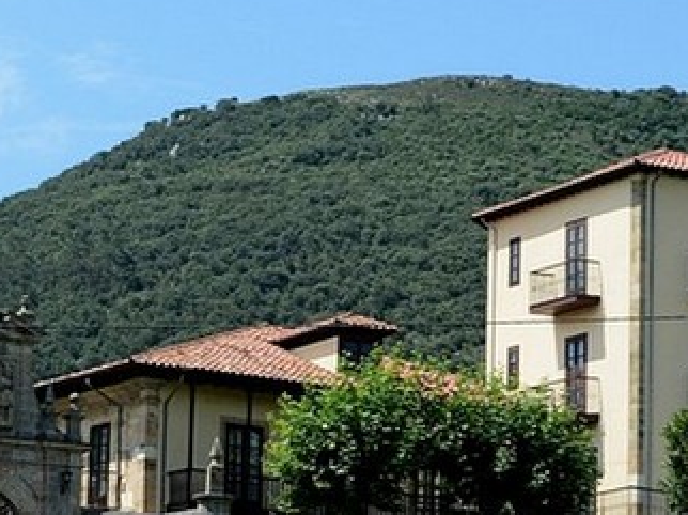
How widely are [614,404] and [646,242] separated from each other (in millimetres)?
4084

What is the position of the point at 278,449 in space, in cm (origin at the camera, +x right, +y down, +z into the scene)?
(-143, 422, 5071)

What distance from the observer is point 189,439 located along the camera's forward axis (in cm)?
5738

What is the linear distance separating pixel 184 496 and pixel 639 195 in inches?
527

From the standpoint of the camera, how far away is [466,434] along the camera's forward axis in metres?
50.8

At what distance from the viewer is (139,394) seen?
57.1 metres

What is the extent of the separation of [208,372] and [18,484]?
8.45 m

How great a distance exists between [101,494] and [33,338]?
9.57 metres

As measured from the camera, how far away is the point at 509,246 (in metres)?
62.1

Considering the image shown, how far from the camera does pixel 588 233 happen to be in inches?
2314

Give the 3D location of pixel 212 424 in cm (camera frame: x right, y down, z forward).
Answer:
(-329, 417, 5782)

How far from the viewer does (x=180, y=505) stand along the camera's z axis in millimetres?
56949

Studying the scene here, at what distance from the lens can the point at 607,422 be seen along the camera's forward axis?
188 feet

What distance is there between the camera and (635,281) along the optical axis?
56586 mm

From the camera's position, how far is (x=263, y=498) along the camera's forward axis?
58238 millimetres

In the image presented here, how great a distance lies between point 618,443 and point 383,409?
9.08m

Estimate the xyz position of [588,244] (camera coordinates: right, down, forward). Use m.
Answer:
(6.16, -0.31, 58.70)
